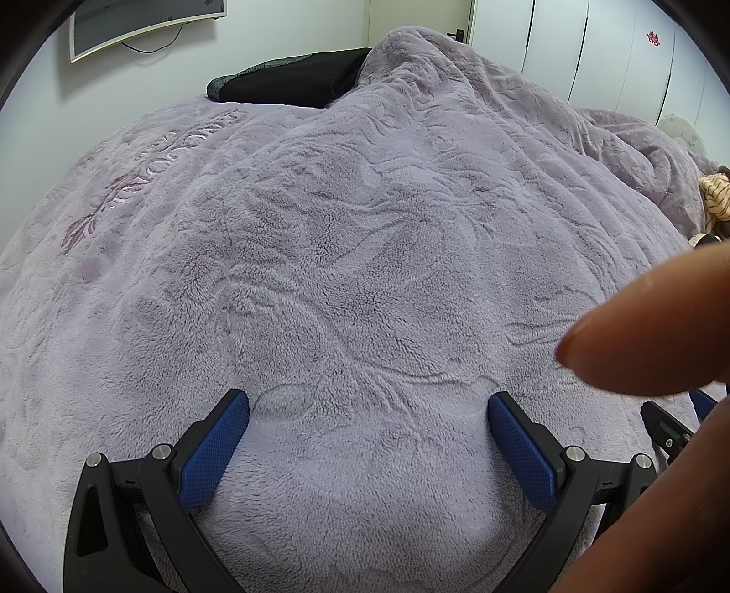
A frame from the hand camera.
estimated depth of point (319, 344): 10.9 cm
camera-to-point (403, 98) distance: 27.3 cm
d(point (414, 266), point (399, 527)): 10.9 cm
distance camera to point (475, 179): 16.6 cm
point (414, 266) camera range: 12.7 cm
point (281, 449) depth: 9.1 cm
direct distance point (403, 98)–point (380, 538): 39.8 cm
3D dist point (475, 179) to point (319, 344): 15.0 cm
